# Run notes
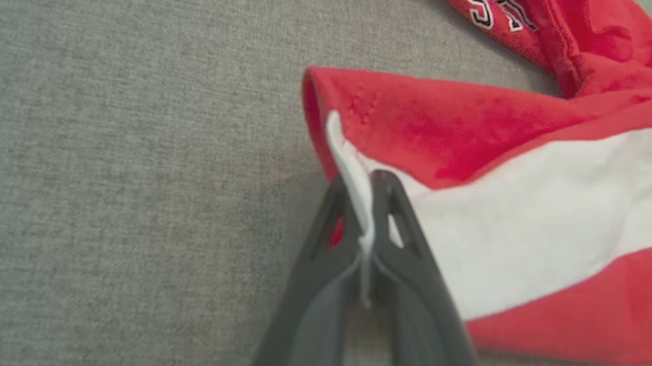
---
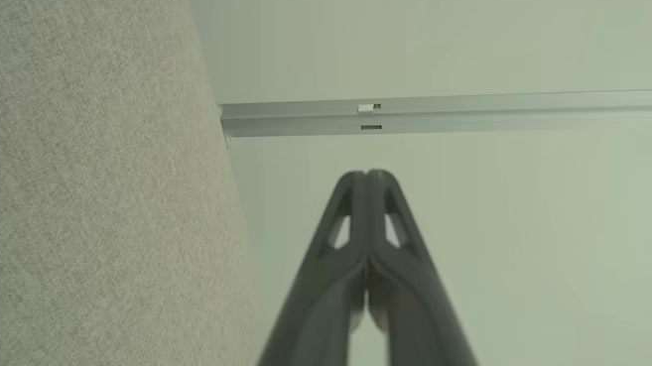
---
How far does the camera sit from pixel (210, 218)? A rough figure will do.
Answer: 383 mm
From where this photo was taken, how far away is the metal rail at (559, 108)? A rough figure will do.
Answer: 692 mm
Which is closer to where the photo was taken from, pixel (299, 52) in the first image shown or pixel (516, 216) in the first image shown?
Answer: pixel (516, 216) in the first image shown
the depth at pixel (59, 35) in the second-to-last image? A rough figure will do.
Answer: 135 mm
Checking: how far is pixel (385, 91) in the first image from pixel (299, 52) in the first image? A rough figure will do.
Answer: 53 mm
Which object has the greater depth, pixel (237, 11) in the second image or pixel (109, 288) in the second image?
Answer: pixel (237, 11) in the second image
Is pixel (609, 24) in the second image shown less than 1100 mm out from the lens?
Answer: yep
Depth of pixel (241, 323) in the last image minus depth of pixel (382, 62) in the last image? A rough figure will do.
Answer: -240 mm
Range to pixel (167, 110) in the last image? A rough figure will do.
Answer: 307 mm
